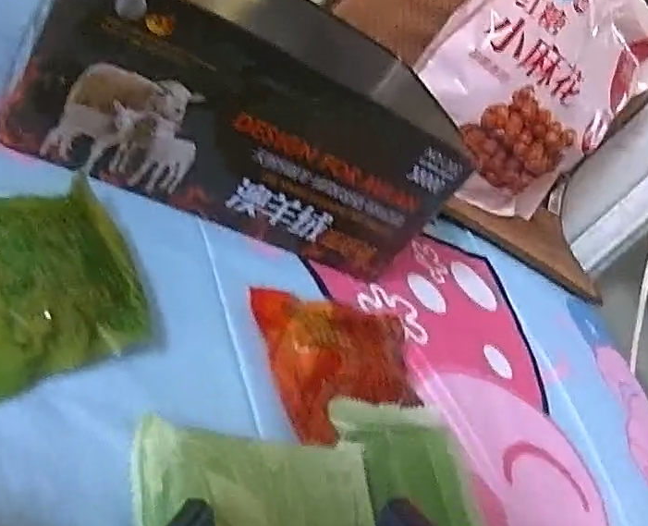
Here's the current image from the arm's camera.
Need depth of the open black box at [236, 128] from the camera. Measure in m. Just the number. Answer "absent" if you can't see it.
0.265
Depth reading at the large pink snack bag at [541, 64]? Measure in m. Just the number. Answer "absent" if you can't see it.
0.469
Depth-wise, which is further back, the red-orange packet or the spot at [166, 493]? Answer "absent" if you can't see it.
red-orange packet
